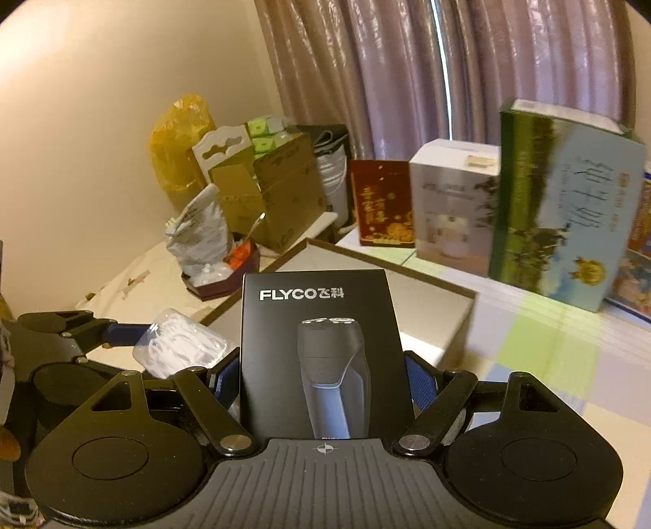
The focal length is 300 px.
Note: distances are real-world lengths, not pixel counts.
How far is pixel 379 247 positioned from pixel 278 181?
27.33 inches

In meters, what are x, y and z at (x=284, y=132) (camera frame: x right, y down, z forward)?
(-0.178, -0.653, 1.222)

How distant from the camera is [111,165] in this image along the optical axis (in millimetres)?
1120

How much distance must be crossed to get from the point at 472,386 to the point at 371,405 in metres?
0.04

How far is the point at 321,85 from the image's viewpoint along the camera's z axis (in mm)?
1399

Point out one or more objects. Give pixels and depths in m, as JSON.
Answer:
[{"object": "black FLYCO shaver box", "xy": [321, 346], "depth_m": 0.112}]

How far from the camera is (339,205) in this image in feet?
5.17

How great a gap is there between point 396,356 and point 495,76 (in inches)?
49.58

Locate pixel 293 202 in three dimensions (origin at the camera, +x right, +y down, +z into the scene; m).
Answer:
(-0.129, -0.320, 1.213)

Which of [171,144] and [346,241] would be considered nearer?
[346,241]

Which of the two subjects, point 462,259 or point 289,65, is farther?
point 289,65

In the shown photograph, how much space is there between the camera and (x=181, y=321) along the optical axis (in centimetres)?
21.4

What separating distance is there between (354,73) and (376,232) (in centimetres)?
110.2

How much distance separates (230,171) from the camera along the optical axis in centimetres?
103.5

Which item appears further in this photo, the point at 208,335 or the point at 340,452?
the point at 208,335

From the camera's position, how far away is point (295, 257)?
41.2 centimetres

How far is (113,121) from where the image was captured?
3.399ft

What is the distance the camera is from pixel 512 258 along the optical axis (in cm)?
38.3
